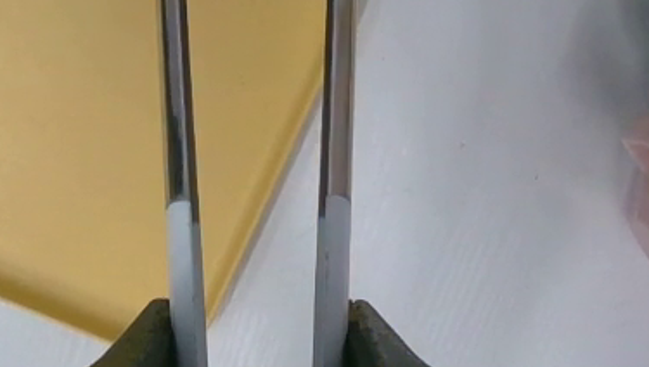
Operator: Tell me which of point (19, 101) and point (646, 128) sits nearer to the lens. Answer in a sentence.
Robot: Point (646, 128) sits closer.
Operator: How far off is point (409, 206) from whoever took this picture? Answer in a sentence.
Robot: The camera is 36.9cm from point (409, 206).
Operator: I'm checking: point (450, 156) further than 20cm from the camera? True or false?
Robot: true
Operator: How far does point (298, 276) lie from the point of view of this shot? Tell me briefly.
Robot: Maybe 37.2cm.
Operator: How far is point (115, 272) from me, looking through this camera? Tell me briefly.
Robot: Depth: 36.3cm.
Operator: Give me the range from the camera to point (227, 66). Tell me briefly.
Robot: Looks like 34.7cm.
